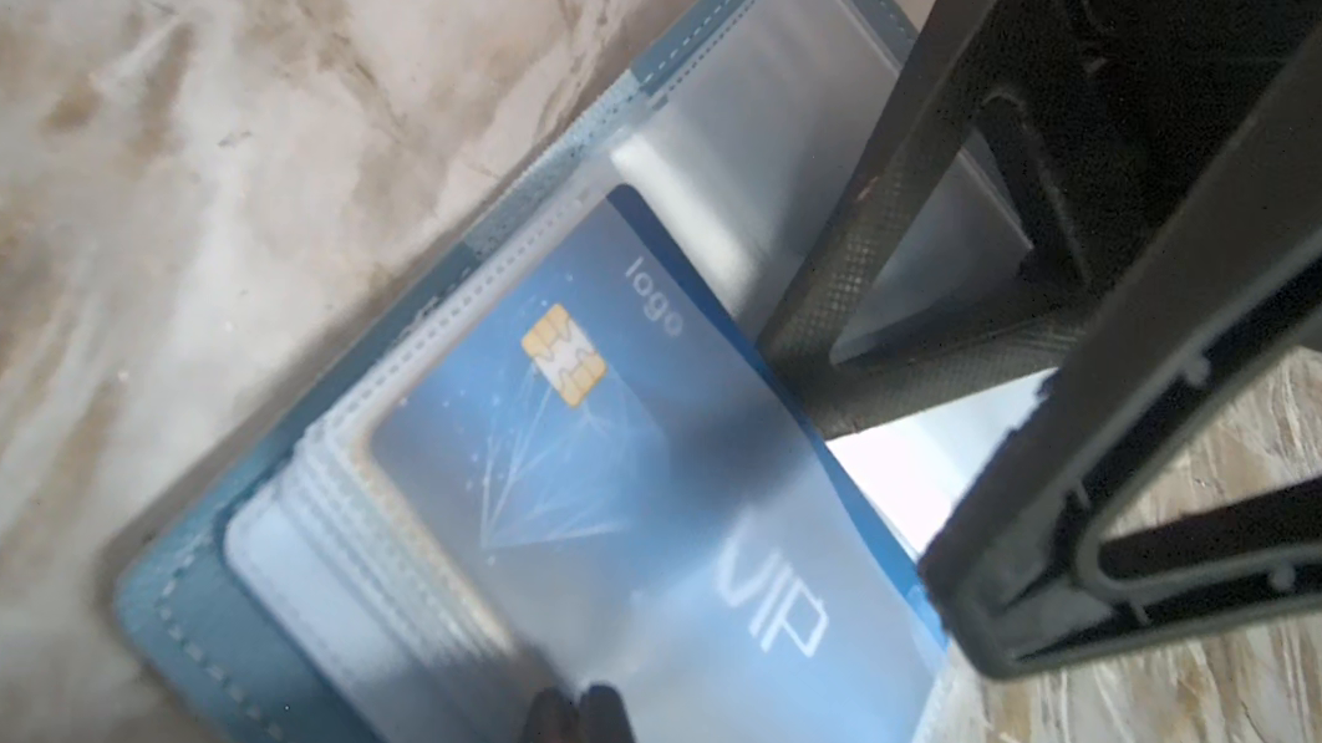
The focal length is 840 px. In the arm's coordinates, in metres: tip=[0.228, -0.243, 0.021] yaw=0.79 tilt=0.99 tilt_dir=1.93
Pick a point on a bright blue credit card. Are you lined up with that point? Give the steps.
Bright blue credit card: at (623, 493)
Where the gripper would land if lowered vertically: (533, 726)
Error right in the picture ≈ 0.006 m
Error up in the picture ≈ 0.025 m
Picture right, in the arm's axes = (cos(yaw), sin(yaw)) = (cos(0.79), sin(0.79)) = (0.704, 0.710)
Picture up, in the arm's axes = (-sin(yaw), cos(yaw)) = (-0.710, 0.704)
Move = error right × picture right + error up × picture up = 0.006 × (0.704, 0.710) + 0.025 × (-0.710, 0.704) = (-0.014, 0.022) m
Target = tip + move = (0.228, -0.243) + (-0.014, 0.022) = (0.214, -0.221) m
Length of the move = √((-0.014)² + 0.022²) = 0.026 m
Lined up (within 0.02 m)? 0.026 ≥ 0.02, so no
